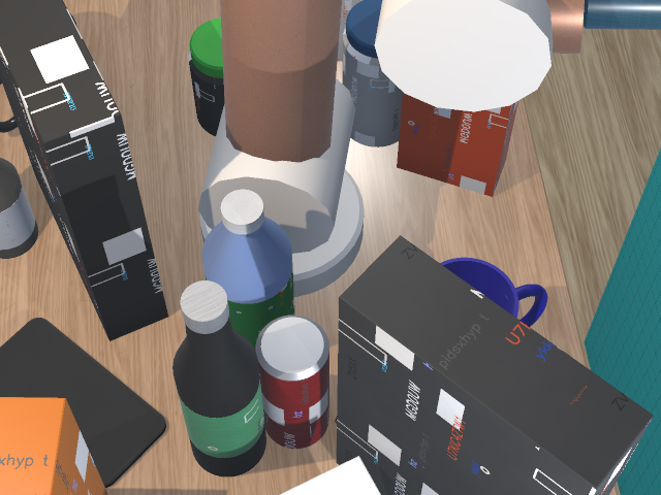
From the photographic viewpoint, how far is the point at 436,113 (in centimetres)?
102.2

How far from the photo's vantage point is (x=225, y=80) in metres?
0.877

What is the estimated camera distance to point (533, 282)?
1044 mm

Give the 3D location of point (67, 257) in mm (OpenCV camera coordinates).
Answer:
(-230, 9, 1057)

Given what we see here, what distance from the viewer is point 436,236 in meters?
1.069

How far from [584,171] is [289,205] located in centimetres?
141.5

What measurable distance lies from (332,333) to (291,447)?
0.111 meters

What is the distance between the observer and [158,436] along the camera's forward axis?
3.160ft

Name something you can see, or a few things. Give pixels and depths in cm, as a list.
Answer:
- bottle [250,264]: 86.9 cm
- box [77,156]: 80.3 cm

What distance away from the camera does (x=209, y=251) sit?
0.884 m

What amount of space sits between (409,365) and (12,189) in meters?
0.426

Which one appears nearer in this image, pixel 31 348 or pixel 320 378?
pixel 320 378

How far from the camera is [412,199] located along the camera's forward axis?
1.090 meters

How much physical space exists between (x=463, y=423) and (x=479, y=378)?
0.043 metres

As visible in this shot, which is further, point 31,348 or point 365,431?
point 31,348

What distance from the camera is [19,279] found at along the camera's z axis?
1044 mm

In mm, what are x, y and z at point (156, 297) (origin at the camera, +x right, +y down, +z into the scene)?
(-143, 41, 991)

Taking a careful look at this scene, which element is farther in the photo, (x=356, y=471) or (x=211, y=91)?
(x=211, y=91)
